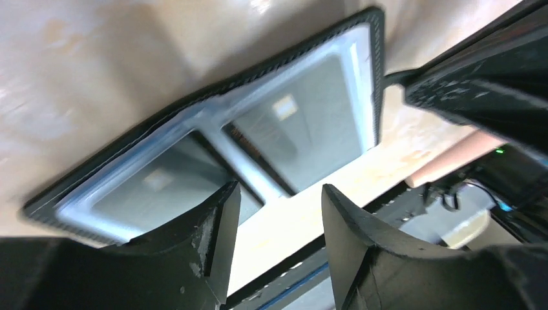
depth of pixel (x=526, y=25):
95 millimeters
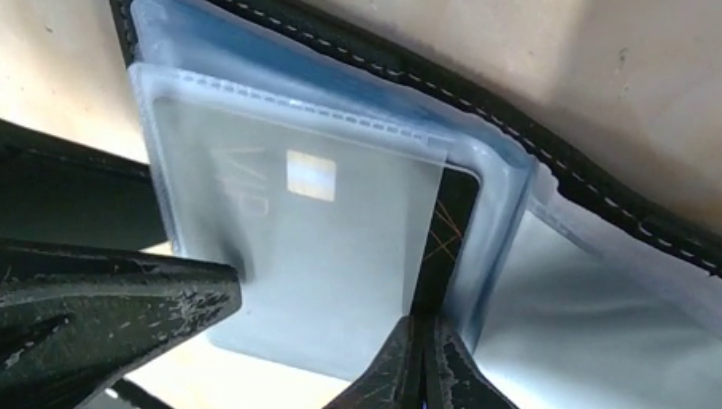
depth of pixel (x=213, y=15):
117 millimeters
